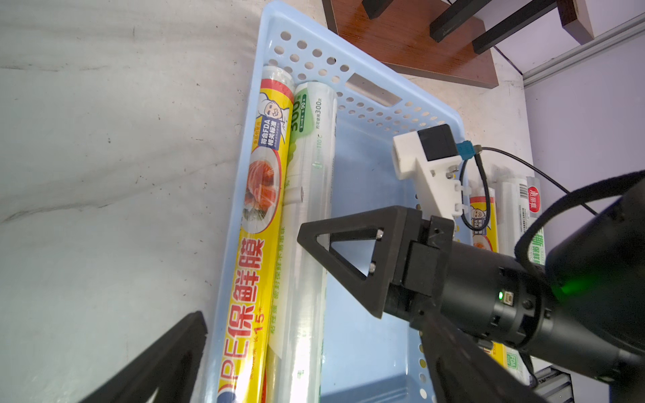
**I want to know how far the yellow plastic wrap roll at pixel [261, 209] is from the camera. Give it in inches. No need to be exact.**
7 in

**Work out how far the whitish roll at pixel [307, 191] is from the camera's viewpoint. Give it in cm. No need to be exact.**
20 cm

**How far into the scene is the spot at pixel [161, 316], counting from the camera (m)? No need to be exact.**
0.17 m

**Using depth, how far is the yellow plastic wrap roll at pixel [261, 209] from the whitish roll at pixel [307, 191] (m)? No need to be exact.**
0.04 m

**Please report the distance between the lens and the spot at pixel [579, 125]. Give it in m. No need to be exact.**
0.60 m

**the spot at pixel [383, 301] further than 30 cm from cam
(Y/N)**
N

